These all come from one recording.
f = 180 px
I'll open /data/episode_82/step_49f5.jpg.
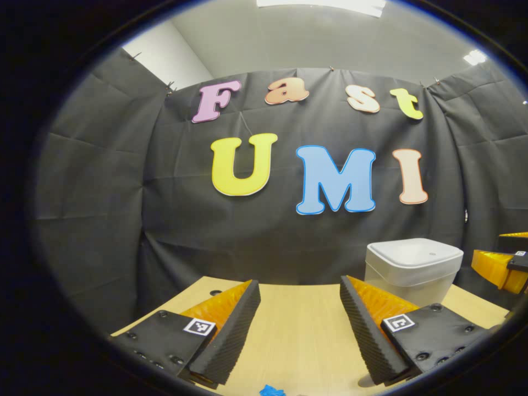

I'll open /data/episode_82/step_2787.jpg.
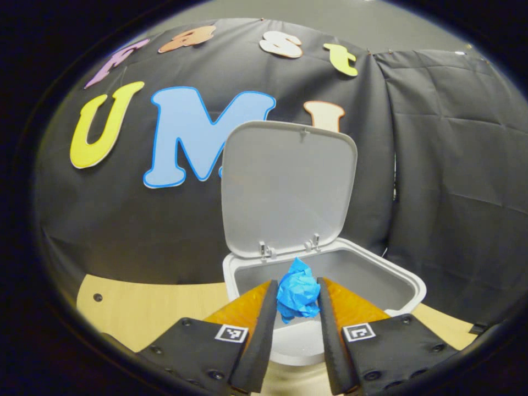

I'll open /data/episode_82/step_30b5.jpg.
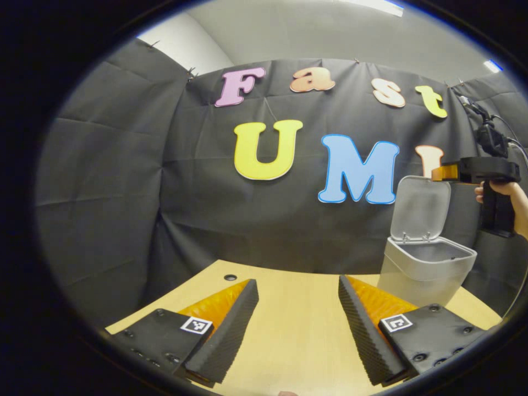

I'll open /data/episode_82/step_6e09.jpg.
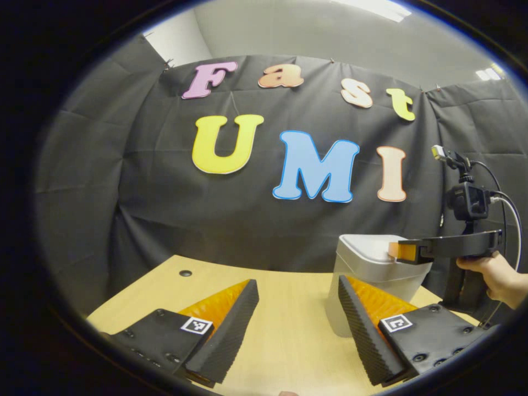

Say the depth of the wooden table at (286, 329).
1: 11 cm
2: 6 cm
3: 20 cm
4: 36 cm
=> 4
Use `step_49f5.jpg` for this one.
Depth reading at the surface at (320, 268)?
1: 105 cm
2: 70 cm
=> 2
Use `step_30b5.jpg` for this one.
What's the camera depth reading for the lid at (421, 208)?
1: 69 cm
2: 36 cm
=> 2
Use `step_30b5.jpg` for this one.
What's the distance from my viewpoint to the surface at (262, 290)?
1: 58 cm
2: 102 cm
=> 1
